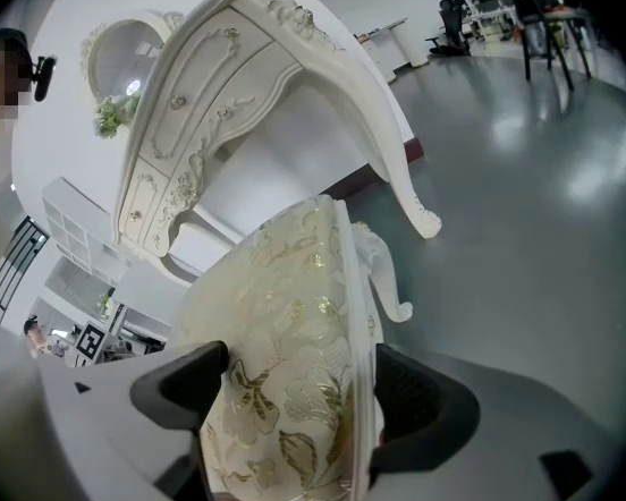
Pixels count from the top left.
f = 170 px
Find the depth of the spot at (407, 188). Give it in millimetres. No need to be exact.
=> 390
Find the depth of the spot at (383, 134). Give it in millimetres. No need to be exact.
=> 291
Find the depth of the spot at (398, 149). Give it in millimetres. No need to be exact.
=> 316
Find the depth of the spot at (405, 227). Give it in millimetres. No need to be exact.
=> 551
